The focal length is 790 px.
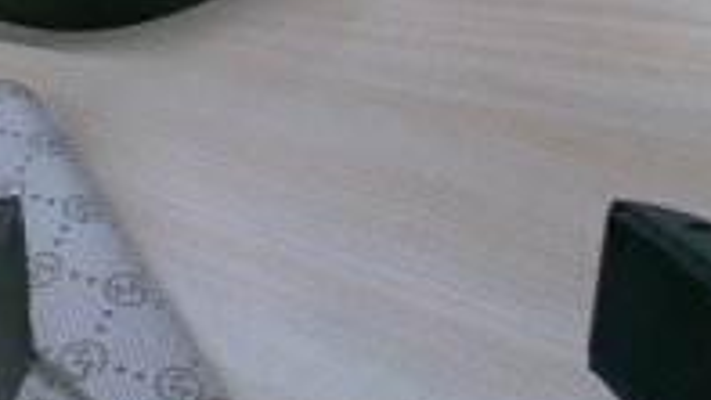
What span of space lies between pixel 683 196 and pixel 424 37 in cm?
7.3

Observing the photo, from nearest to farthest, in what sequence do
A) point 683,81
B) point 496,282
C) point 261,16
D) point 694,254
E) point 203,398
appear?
point 694,254 < point 203,398 < point 496,282 < point 683,81 < point 261,16

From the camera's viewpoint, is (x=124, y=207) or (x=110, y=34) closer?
(x=124, y=207)

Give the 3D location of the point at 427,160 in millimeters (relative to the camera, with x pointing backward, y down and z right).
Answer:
(-186, -9, 16)

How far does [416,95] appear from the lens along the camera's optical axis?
19.6 cm

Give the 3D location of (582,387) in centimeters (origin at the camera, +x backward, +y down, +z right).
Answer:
(-15.4, 3.5, 4.1)

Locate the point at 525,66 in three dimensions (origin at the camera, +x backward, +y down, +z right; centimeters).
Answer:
(-19.7, -3.2, 4.0)

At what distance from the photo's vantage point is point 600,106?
188mm

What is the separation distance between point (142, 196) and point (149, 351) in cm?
6.0

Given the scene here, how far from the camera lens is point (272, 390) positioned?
6.30 inches

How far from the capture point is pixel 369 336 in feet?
0.537

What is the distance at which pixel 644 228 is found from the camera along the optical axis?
93 millimetres

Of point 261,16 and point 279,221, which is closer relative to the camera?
point 279,221

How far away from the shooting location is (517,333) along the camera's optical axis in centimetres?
16.1

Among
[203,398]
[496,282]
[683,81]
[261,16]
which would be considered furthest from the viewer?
[261,16]

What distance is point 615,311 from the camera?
0.099 metres

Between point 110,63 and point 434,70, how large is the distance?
9.2 cm

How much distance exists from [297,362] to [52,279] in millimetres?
53

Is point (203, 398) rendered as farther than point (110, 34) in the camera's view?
No

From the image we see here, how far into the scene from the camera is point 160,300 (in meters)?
0.152

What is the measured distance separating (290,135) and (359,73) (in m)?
0.025

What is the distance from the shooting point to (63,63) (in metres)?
0.221

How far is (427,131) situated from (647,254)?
0.102 meters
